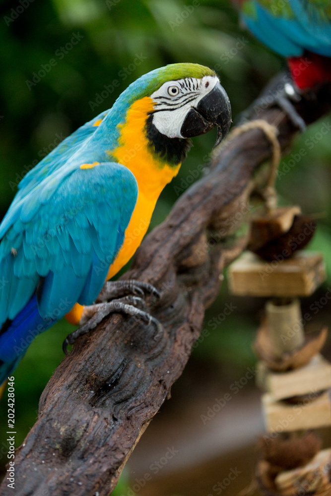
Between the surface at (79, 280) and the wooden block at pixel (277, 275), the lens is nearest to the surface at (79, 280).
The segment joining the surface at (325, 104) and the coconut shell piece at pixel (288, 240) has a length of 0.254 m.
The coconut shell piece at pixel (288, 240) is at a depth of 0.762 m.
Looking through the camera, the surface at (99, 415) is about 0.498 m away.
Of the surface at (38, 307) and the surface at (325, 104), the camera is farther from the surface at (325, 104).
Taking depth into account, the surface at (79, 280) and the wooden block at pixel (277, 275) are 0.268 m apart.
The distance separating the surface at (38, 307) and the surface at (99, 415) is roughly 0.140 m.
